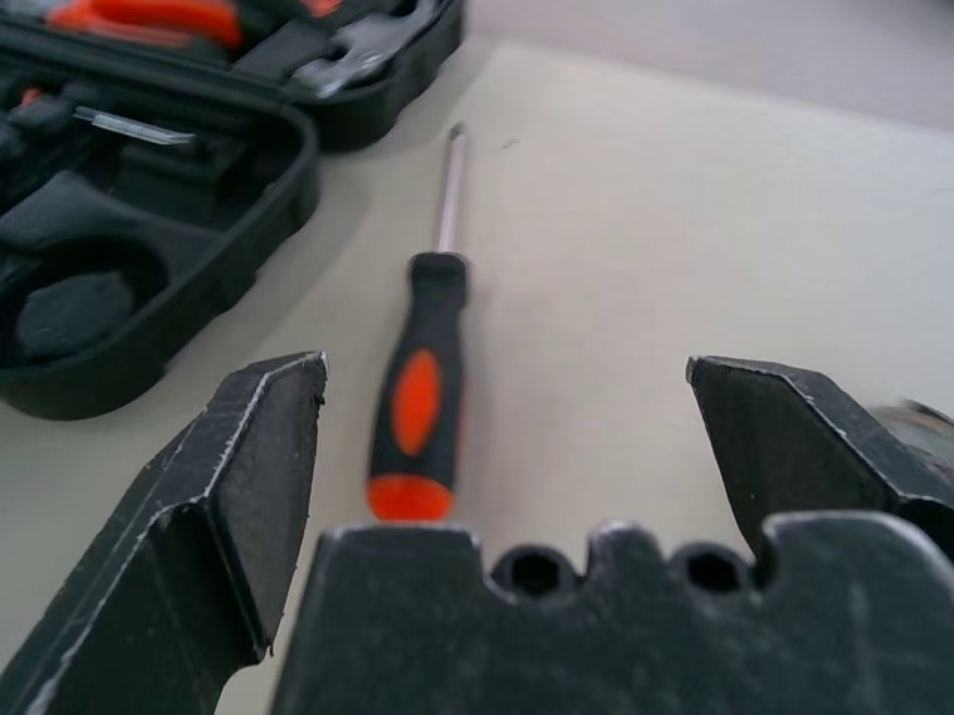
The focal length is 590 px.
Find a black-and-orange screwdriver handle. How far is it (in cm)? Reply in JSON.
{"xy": [415, 446], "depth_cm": 15.3}
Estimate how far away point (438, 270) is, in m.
0.20
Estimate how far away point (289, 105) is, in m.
0.23
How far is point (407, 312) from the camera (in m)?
0.19
